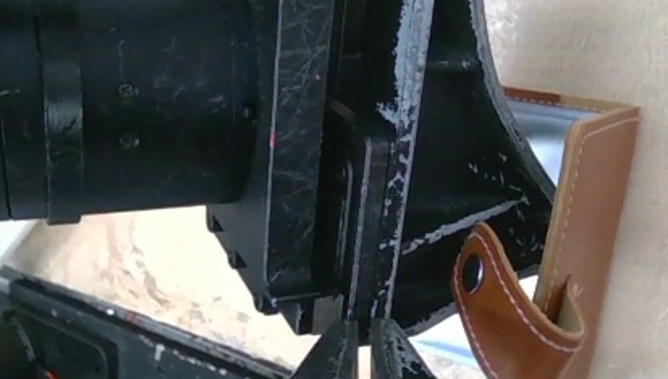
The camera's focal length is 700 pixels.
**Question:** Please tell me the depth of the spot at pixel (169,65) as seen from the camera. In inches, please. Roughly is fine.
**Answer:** Around 5 in

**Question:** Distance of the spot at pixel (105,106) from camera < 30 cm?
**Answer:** Yes

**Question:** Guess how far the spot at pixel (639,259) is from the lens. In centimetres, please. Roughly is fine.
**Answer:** Around 22 cm

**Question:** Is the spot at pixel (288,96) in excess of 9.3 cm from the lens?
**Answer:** Yes

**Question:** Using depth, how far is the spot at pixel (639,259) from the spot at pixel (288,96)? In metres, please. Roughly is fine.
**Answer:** Around 0.14 m

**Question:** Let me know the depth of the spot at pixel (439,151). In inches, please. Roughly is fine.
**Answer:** Around 6 in

